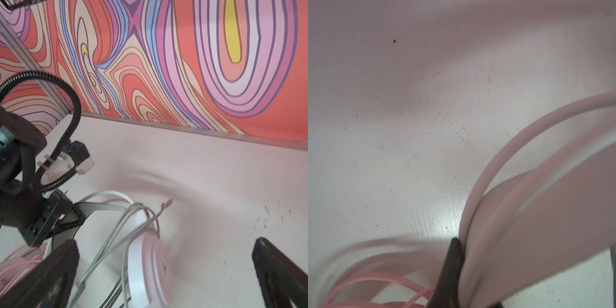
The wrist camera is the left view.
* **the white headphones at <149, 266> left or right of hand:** left
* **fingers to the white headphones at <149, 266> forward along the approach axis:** 0.07 meters
